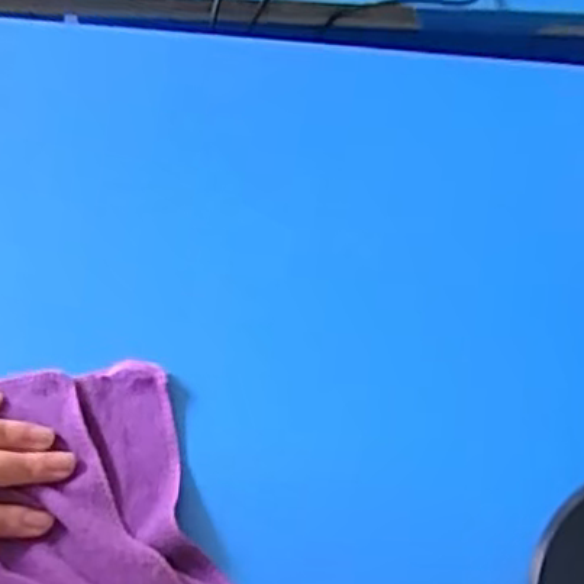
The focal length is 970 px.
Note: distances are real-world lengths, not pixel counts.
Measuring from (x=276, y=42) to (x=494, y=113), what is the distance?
0.476 feet

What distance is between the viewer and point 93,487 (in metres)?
0.483

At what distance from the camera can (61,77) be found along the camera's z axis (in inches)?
24.39

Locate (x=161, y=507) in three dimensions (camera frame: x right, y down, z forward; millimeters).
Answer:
(-66, 109, 481)

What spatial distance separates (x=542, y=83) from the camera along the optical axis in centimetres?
60.8

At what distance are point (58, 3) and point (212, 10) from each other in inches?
3.72

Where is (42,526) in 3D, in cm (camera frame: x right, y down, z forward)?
(-12.5, 11.7, 47.2)

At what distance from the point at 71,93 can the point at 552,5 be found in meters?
0.309

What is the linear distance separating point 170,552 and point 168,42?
311 millimetres

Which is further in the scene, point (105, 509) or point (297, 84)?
point (297, 84)

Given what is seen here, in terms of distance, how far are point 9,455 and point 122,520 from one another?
6.6 cm

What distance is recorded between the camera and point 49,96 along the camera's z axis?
2.068ft

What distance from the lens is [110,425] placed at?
19.44 inches

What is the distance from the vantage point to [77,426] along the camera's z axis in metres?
0.492

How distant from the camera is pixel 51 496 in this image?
1.550 ft

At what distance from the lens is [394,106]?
623mm

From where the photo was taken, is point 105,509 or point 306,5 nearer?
point 105,509

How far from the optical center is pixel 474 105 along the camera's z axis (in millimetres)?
618

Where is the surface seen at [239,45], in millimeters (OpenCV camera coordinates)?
(-32, -150, 595)

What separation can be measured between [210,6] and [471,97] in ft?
0.563
